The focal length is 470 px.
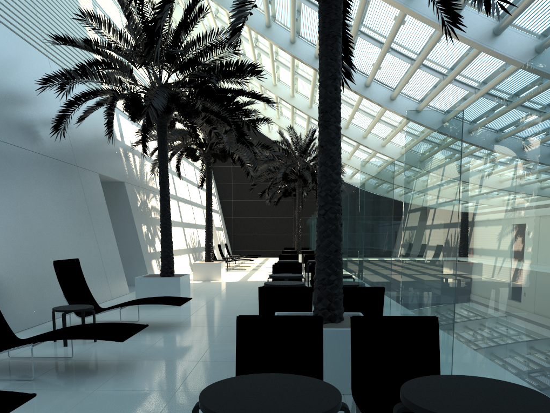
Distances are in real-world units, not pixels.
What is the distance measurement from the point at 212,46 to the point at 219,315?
209 inches

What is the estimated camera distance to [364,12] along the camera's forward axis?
13.4 meters

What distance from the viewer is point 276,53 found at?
20.2 m

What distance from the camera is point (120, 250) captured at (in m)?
14.7

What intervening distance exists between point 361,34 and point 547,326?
1240 centimetres

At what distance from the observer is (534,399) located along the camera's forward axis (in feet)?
6.71

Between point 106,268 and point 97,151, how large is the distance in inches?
136

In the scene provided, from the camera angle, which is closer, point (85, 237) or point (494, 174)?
point (494, 174)

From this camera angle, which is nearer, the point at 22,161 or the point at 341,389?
the point at 341,389

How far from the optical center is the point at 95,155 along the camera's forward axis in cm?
1299

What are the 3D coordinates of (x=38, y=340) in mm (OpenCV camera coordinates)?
(-2505, 1402, 4797)

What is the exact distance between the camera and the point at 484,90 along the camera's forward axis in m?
13.2

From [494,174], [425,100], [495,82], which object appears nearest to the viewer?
[494,174]

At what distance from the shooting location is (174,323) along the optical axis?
8143 mm

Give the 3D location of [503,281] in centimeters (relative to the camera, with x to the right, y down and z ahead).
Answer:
(165, 53, 337)

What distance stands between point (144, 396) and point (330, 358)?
71.7 inches

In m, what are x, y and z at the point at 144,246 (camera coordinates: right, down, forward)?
(-4.15, 1.27, 15.05)

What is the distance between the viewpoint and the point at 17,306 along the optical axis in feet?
24.8

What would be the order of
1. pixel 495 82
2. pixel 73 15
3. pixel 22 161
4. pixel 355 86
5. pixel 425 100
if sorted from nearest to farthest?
pixel 22 161, pixel 495 82, pixel 73 15, pixel 425 100, pixel 355 86

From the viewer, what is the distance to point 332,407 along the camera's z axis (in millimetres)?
1946

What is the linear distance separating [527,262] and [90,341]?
5.88 meters

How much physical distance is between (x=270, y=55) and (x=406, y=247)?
645 inches

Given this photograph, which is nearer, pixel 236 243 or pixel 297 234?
pixel 297 234
